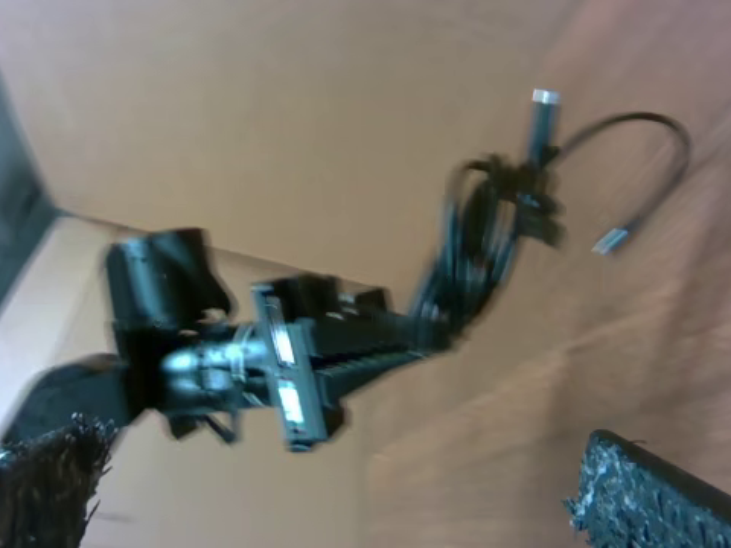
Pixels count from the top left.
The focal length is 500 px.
How far is the spot at pixel column 462, row 443 from me, looking through this camera?
Answer:
0.603 metres
Please tell me the depth of the spot at pixel column 366, row 117 as seen from the camera.
Answer:
0.739 metres
Please tell me whether the spot at pixel column 105, row 46 or the spot at pixel column 154, row 445 is farther from the camera.
Answer:
The spot at pixel column 154, row 445
What is the depth value of the spot at pixel column 383, row 244?
Answer:
1.019 metres
